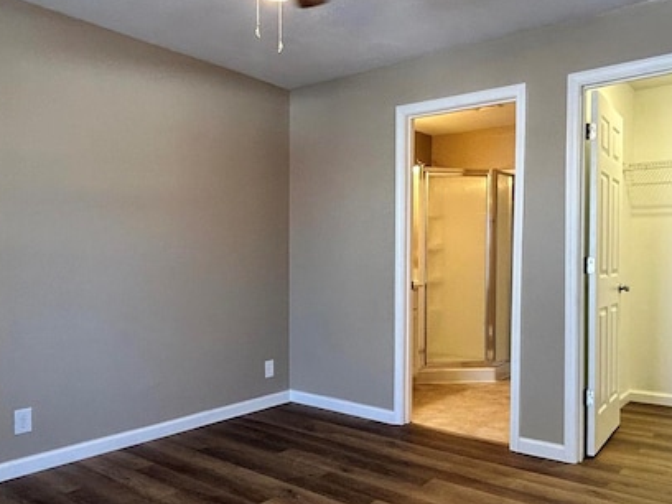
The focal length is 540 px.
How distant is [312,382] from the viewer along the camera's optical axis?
13.6 feet

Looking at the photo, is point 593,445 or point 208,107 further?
point 208,107

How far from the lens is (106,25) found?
3.19 meters

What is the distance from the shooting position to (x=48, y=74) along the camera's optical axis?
9.84ft

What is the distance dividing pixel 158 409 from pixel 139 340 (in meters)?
0.48

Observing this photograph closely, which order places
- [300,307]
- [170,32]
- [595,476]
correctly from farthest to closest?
[300,307]
[170,32]
[595,476]

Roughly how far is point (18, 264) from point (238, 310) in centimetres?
143

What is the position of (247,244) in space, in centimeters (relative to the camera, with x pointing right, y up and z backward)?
(-63, 5, -397)

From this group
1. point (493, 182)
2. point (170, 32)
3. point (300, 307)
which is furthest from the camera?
point (493, 182)

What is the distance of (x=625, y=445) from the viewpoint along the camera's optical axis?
10.2 ft

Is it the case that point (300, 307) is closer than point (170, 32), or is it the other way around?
point (170, 32)

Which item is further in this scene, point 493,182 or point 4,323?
point 493,182

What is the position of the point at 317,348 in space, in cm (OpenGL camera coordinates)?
(-14, -74, -411)

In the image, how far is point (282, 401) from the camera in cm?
421

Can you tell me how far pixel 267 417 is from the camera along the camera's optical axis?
3838mm

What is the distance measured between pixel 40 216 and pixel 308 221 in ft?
5.95

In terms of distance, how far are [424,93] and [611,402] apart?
232 cm

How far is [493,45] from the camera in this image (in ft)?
10.5

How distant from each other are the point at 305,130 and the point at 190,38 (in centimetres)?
113

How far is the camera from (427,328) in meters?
5.21

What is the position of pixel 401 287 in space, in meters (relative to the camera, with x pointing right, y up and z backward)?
(0.45, -0.25, -3.67)

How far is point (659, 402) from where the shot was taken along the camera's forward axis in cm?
402

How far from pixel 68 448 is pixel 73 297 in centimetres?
84
